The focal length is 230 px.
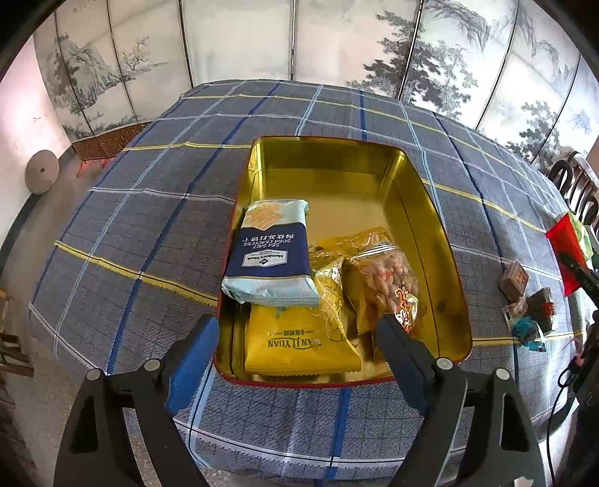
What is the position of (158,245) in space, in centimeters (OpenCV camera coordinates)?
(-14.6, -1.0, 20.9)

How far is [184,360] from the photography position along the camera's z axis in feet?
0.24

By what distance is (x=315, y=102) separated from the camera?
0.40 metres

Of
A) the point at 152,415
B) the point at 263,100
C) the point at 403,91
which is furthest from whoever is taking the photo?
the point at 403,91

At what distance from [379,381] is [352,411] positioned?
4.8 cm

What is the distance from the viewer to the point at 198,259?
0.20 metres

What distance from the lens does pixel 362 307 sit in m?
0.16

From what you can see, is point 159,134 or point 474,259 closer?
point 474,259

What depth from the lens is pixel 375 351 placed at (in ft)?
0.54

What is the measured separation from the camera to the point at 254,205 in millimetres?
210

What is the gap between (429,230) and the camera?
19.3 cm

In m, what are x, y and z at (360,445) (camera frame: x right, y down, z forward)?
(0.046, 0.141, 0.123)

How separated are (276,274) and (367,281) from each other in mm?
62

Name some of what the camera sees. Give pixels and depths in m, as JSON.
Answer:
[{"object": "yellow snack bag", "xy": [300, 347], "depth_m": 0.132}]

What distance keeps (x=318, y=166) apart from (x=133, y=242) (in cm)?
23.5

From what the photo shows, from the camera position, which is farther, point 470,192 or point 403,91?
point 403,91

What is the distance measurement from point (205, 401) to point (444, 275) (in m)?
0.21

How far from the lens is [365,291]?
0.508 ft
